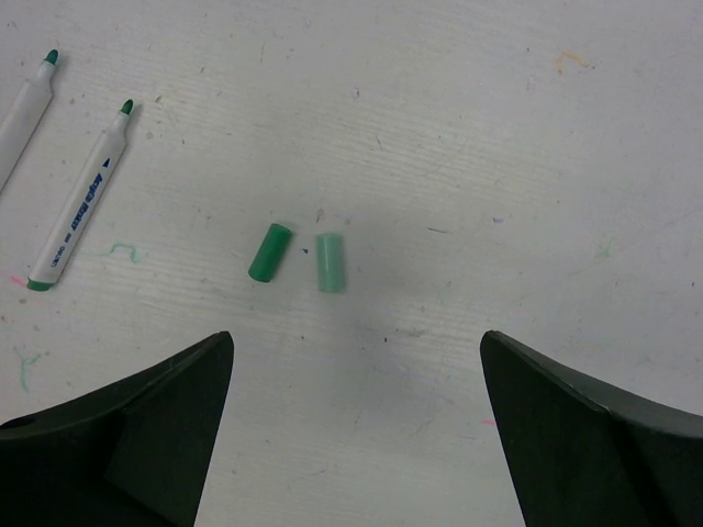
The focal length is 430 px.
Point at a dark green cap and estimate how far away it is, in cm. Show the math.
Pixel: (271, 251)
Opposite edges: (257, 280), (284, 226)
Size in the image = √((284 − 257)² + (280 − 226)²) = 60 px
True size ≈ 3.1 cm
Distance from the camera = focal length × true size / size in the image = 430 × 3.1 / 60 = 22.2 cm
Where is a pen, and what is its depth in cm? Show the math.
Pixel: (91, 183)
Opposite edges: (37, 290), (132, 102)
Size in the image = √((132 − 37)² + (290 − 102)²) = 211 px
True size ≈ 11.0 cm
Distance from the camera = focal length × true size / size in the image = 430 × 11.0 / 211 = 22.4 cm
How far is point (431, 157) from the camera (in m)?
0.225
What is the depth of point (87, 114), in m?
0.219
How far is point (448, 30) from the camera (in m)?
0.215
